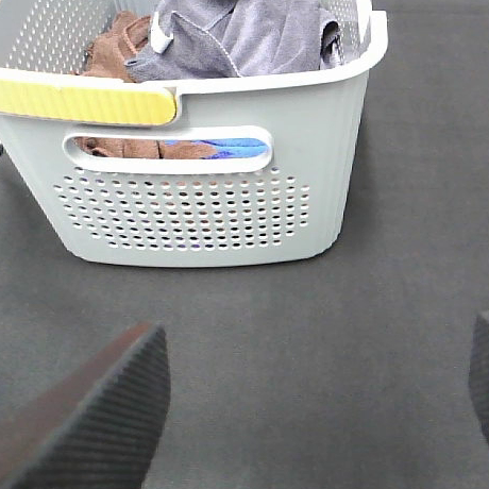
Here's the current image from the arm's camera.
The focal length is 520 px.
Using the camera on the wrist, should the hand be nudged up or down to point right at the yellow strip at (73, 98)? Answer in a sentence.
The answer is up.

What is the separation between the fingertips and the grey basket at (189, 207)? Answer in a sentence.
It's 10.5 inches.

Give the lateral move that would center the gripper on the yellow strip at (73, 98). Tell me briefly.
For the yellow strip at (73, 98): 4.9 inches to the left.

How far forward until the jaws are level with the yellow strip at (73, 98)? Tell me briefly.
7.3 inches or so.

